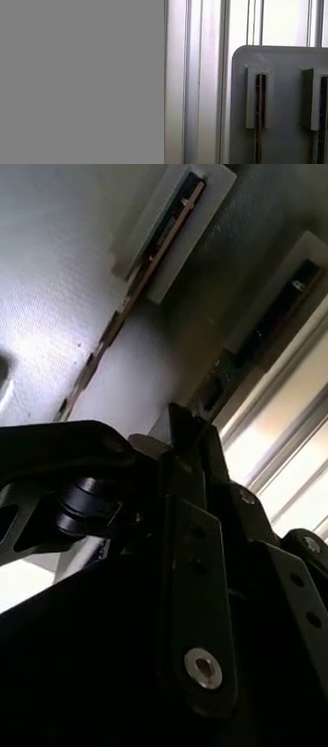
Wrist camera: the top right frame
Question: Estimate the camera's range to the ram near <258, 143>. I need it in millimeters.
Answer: 162 mm

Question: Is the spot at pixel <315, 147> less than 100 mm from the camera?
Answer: nope

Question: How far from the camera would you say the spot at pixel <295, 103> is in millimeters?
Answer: 172 mm

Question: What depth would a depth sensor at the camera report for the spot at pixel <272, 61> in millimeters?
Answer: 172 mm

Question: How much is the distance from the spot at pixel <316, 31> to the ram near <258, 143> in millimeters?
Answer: 81 mm

